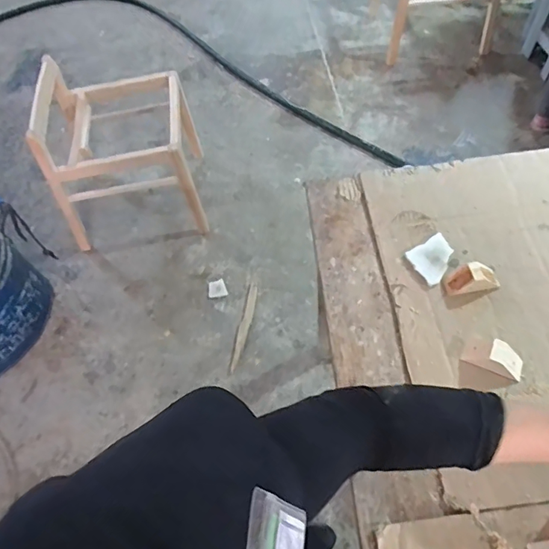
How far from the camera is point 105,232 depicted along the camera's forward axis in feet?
6.580

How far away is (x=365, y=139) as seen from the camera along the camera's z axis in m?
2.201

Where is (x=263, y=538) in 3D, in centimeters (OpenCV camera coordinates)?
(-0.5, 11.3, 19.9)

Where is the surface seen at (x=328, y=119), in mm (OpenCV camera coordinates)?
(269, -764, 2304)

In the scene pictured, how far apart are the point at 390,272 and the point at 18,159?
2155mm

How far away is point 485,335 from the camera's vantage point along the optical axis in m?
0.711

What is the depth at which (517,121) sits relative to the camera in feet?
7.259

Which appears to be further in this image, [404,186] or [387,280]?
[404,186]

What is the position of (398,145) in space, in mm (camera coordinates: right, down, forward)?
(574, -596, 2167)

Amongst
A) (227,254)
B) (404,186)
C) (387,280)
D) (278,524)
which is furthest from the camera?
(227,254)

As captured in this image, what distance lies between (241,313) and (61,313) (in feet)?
2.319

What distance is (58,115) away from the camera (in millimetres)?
2248

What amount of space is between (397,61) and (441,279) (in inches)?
83.50

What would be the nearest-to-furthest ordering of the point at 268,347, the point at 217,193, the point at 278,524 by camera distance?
the point at 278,524, the point at 268,347, the point at 217,193

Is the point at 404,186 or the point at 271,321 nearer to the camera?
the point at 404,186

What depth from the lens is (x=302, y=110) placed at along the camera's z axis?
7.745 feet

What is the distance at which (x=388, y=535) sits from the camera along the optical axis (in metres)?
0.579

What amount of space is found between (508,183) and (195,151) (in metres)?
1.537

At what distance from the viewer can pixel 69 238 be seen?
76.50 inches

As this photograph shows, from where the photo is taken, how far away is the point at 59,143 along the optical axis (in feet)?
7.455

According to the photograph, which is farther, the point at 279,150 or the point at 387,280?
the point at 279,150

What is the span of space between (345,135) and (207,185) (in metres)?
0.707

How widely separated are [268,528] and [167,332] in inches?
58.06
